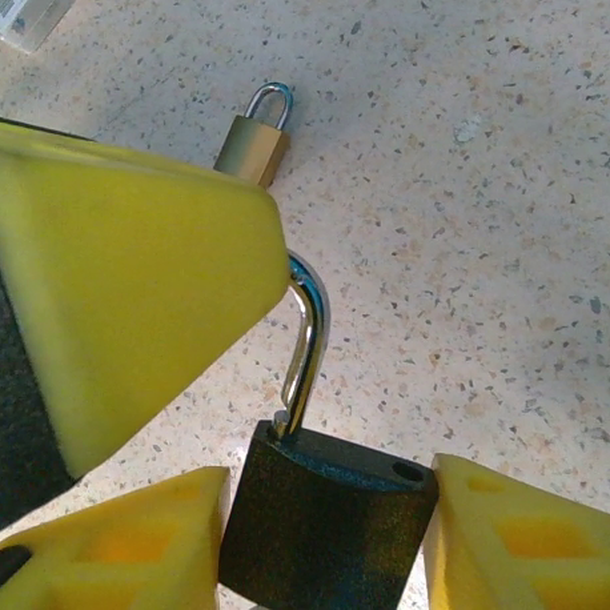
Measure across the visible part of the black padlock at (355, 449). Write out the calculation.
True size ≈ 2.9 cm
Edge pixels: (258, 426), (425, 466)
Size in the image = √((425 − 258)² + (466 − 426)²) = 172 px
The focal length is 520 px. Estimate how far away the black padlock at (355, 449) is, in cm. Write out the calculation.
Distance from the camera = focal length × true size / size in the image = 520 × 2.9 / 172 = 8.8 cm
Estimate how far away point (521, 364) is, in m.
0.165
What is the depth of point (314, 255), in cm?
19.9
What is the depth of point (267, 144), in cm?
20.3
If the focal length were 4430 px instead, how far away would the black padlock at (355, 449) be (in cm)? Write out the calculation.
Distance from the camera = focal length × true size / size in the image = 4430 × 2.9 / 172 = 74.7 cm
